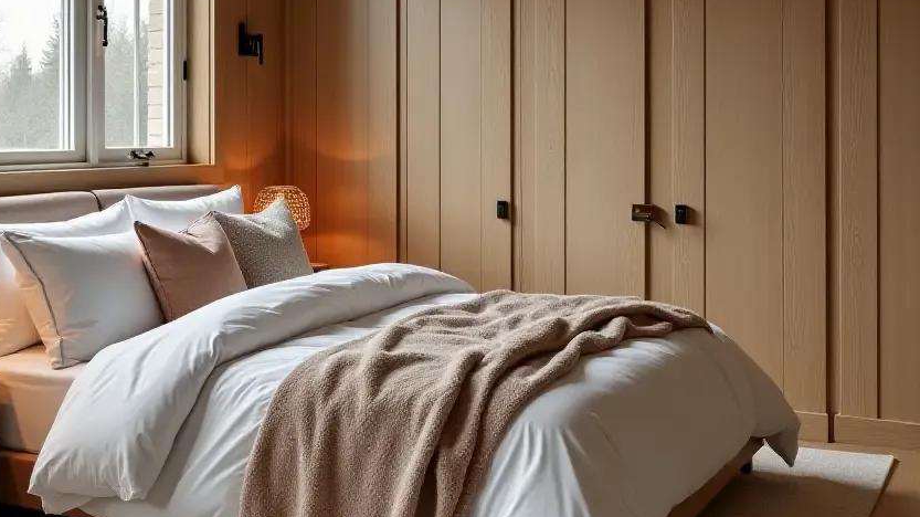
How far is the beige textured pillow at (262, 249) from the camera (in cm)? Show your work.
Endpoints: (211, 213), (311, 272)
Actual size: about 38.1 cm
Apparent size = sqrt((311 - 211)^2 + (272 - 213)^2) = 116 px
Focal length: about 1190 px
Distance = focal length * actual size / apparent size = 1190 * 38.1 / 116 = 390.9 cm
